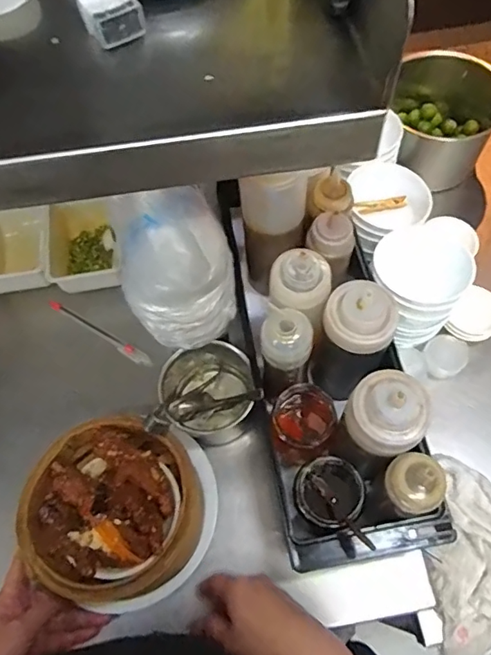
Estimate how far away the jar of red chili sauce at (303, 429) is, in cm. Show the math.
Opposite edges: (300, 383), (300, 465)
Actual size ≈ 8.7 cm
Size in pixels = 465 − 383 = 82 px
Focal length ≈ 510 px
Distance from the camera = focal length × actual size ÷ size in pixels = 510 × 8.7 ÷ 82 = 54.1 cm
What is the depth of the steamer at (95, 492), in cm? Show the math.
Opposite edges: (108, 415), (107, 613)
Actual size ≈ 19.1 cm
Size in pixels = √((108 − 107)² + (613 − 415)²) = 198 px
Distance from the camera = focal length × actual size ÷ size in pixels = 510 × 19.1 ÷ 198 = 49.2 cm
